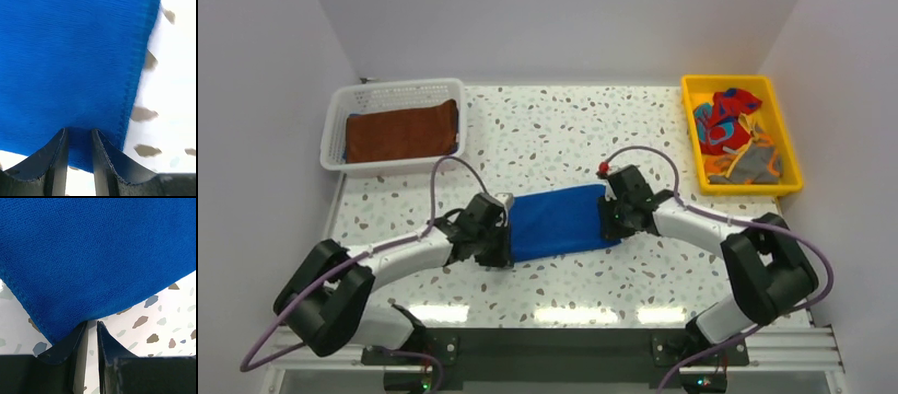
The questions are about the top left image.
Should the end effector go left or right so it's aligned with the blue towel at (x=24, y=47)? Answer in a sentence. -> It's left for the blue towel at (x=24, y=47).
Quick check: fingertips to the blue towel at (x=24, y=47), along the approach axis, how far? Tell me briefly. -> 3.8 centimetres.
